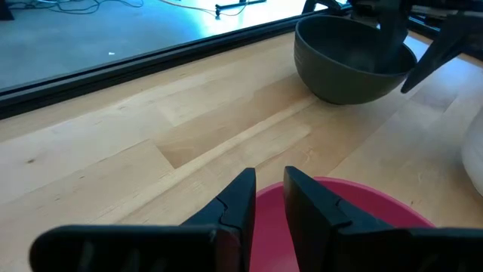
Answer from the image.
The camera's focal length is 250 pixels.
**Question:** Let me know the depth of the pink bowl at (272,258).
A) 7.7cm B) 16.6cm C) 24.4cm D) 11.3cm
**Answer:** B

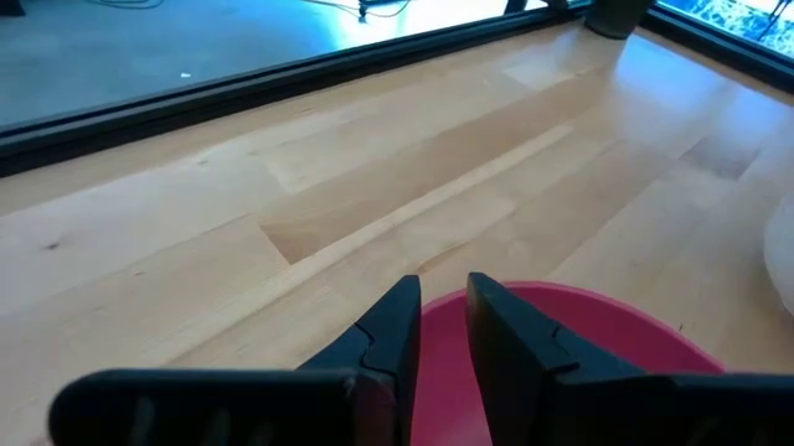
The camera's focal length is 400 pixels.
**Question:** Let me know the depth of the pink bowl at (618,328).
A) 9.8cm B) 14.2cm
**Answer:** B

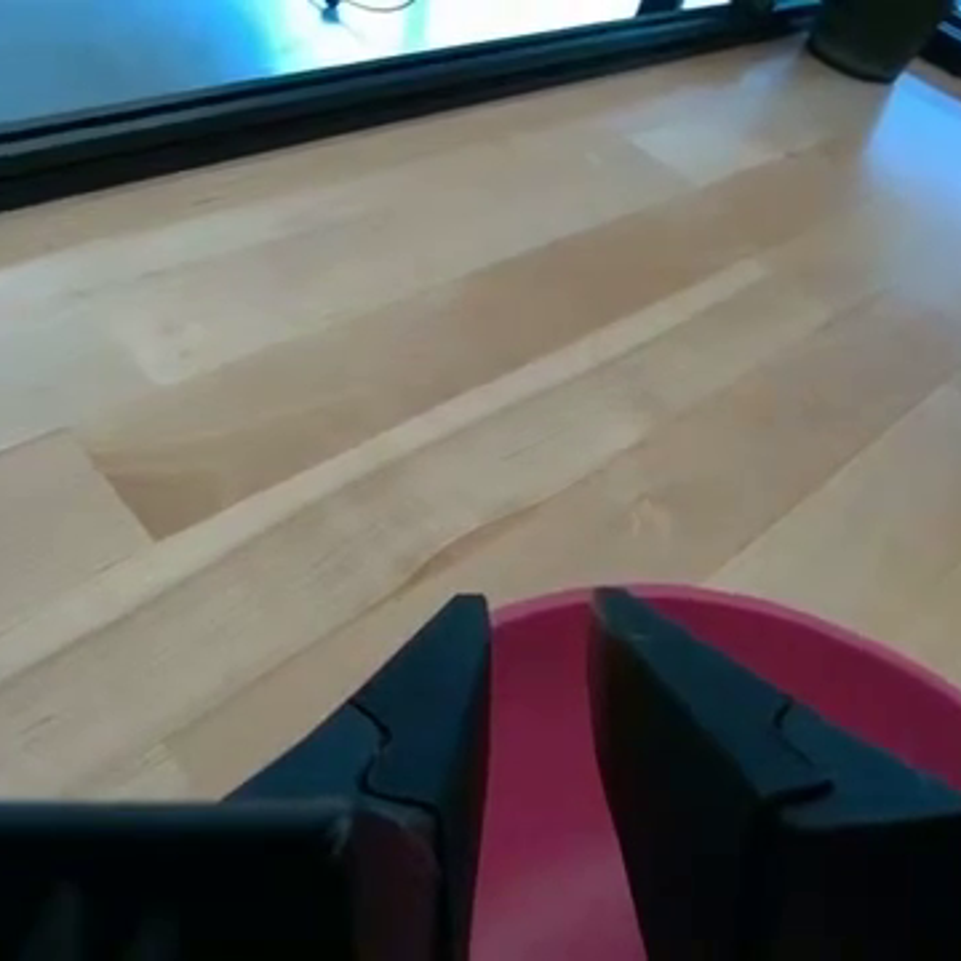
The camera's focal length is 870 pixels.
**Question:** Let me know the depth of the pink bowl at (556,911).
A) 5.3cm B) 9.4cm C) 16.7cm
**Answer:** C

